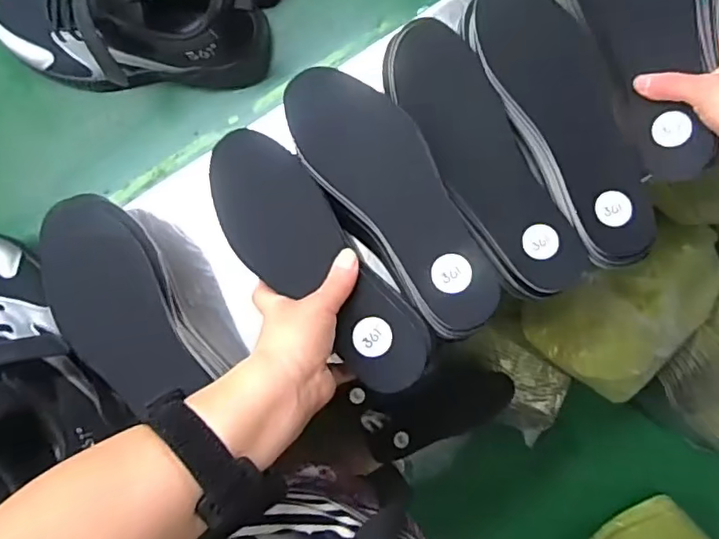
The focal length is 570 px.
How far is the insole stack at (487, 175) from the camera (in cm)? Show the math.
Edges: (403, 27), (565, 289)
True span ~ 24.6 cm
Span in pixels = sqrt((565 - 403)**2 + (289 - 27)**2) = 308 px
Depth = focal length * true span / span in pixels = 570 * 24.6 / 308 = 45.5 cm
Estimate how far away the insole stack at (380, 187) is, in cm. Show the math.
Edges: (307, 70), (480, 328)
True span ~ 22.2 cm
Span in pixels = sqrt((480 - 307)**2 + (328 - 70)**2) = 311 px
Depth = focal length * true span / span in pixels = 570 * 22.2 / 311 = 40.7 cm
